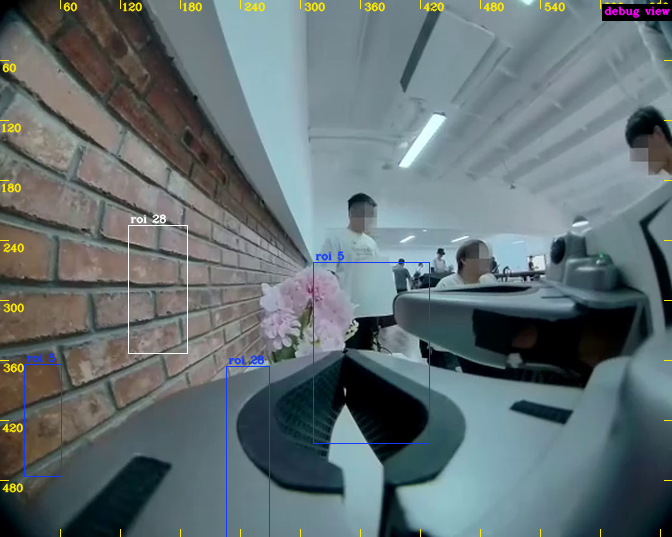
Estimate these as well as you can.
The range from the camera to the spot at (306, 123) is 166.6 centimeters.
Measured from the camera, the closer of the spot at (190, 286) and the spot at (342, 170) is the spot at (190, 286).
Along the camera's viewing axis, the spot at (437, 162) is 306.0 centimeters out.
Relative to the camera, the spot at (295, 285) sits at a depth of 20.7 centimeters.
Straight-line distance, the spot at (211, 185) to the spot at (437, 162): 396.5 centimeters.
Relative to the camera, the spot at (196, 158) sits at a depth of 33.7 centimeters.
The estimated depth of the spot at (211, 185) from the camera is 41.6 centimeters.
